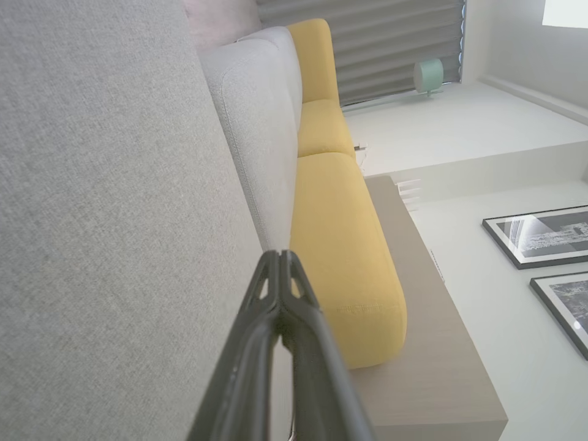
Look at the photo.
Operator: From this vantage point, how far off is the spot at pixel (395, 263)?
Options: 134.5 cm | 205.8 cm
Robot: 134.5 cm
Operator: Tell me how far into the scene the spot at pixel (359, 26) sits, measured from the camera.
Options: 2196.7 cm | 1162.9 cm | 325.9 cm | 615.6 cm
Robot: 325.9 cm
Operator: Which is further off, the spot at pixel (67, 136) or the spot at pixel (384, 300)?
Options: the spot at pixel (384, 300) | the spot at pixel (67, 136)
Robot: the spot at pixel (384, 300)
Operator: camera to the spot at pixel (224, 168) distance pls
Options: 38.7 cm | 58.5 cm
Robot: 38.7 cm
Operator: Compute the depth of the spot at pixel (402, 247) in camera coordinates.
Options: 142.1 cm | 100.2 cm
Robot: 142.1 cm
Operator: how far away is the spot at pixel (395, 263) from the spot at pixel (67, 136)
Options: 134.2 cm | 225.3 cm | 80.0 cm | 47.7 cm
Robot: 134.2 cm
